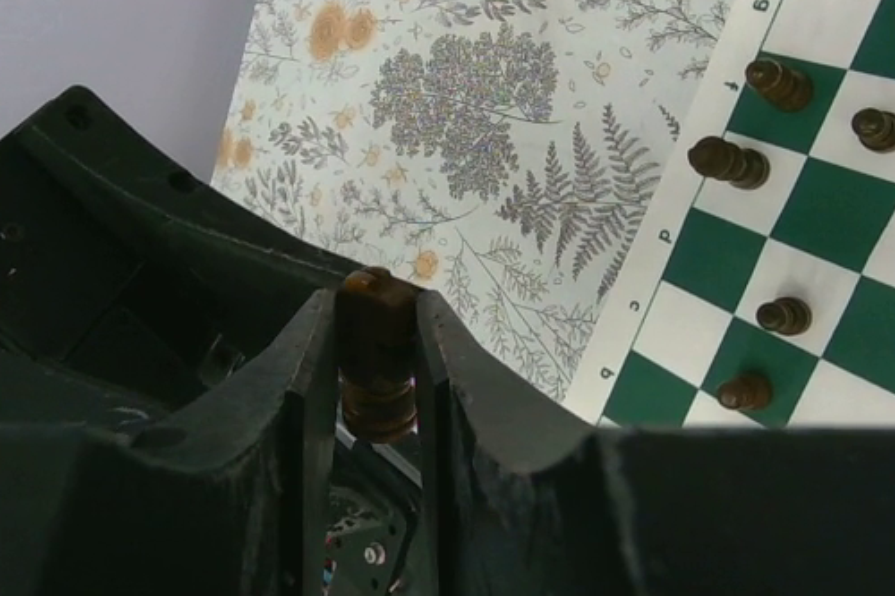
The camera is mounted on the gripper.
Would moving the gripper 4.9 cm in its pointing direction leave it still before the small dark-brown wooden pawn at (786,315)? yes
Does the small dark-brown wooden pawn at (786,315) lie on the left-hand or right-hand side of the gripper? right
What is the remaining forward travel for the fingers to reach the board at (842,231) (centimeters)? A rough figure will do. 9 cm
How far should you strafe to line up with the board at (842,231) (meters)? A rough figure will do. right 0.19 m
